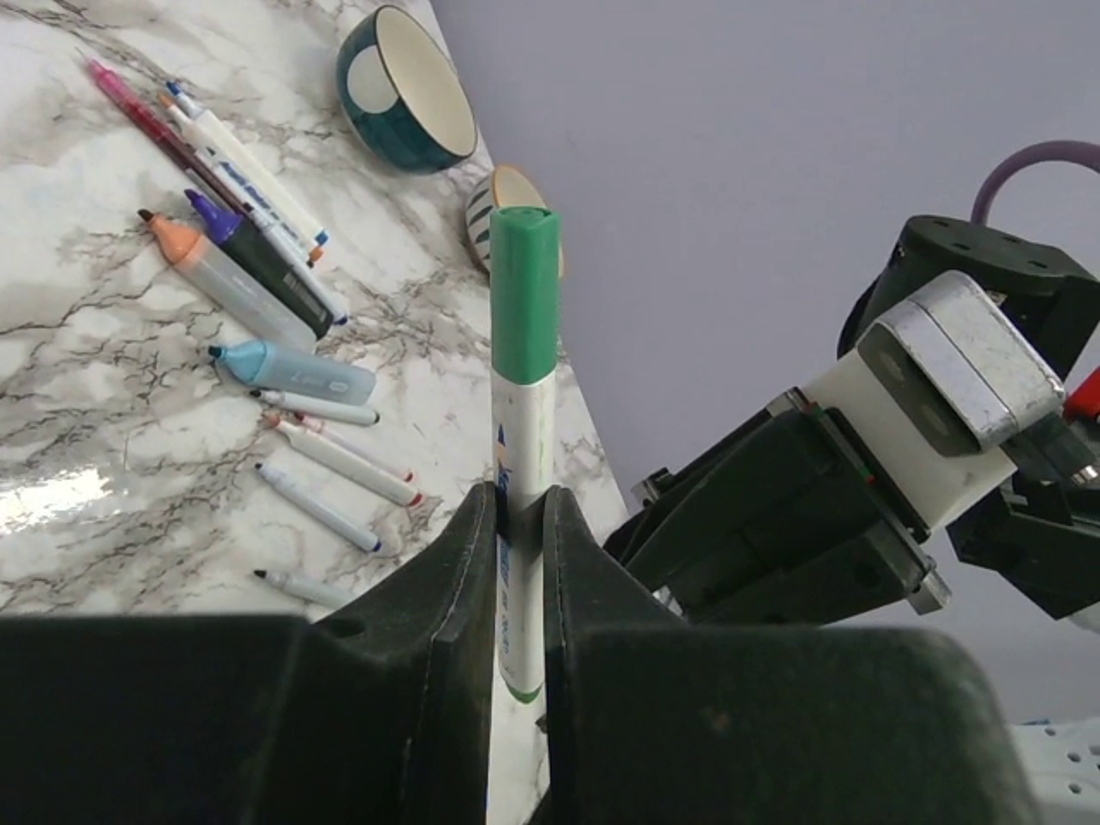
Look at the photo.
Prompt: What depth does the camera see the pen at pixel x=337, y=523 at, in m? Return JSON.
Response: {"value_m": 0.355}

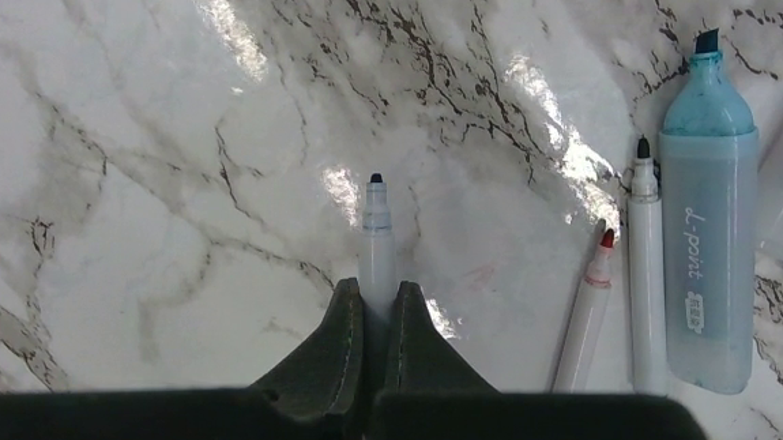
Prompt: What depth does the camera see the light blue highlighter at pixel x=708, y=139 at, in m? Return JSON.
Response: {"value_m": 0.133}

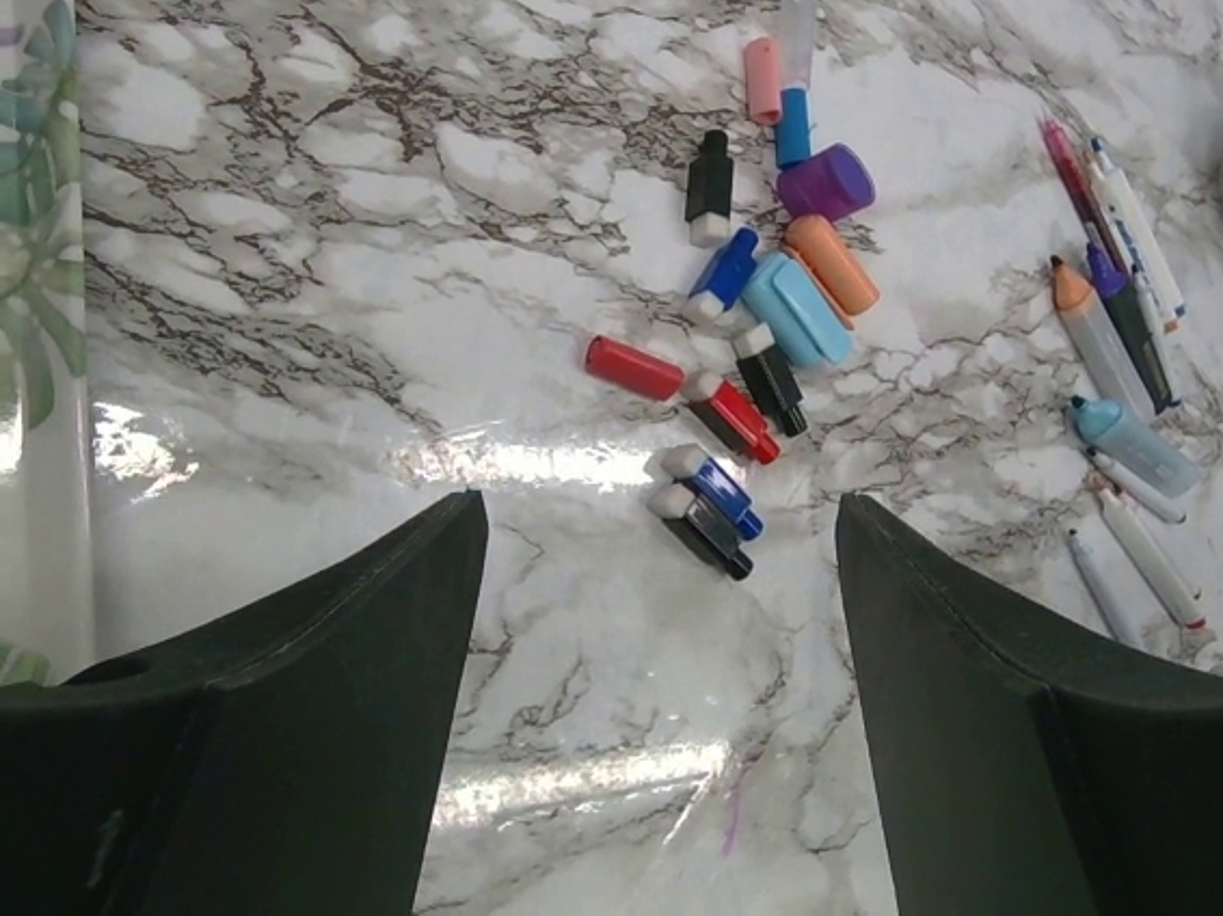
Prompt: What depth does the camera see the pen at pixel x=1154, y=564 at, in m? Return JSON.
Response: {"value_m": 0.426}

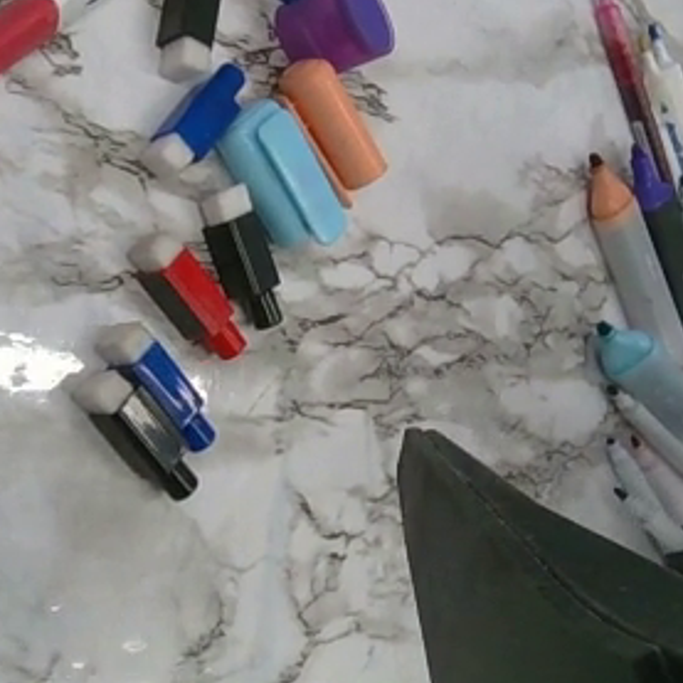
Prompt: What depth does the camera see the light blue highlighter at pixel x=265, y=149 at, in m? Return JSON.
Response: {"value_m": 0.271}

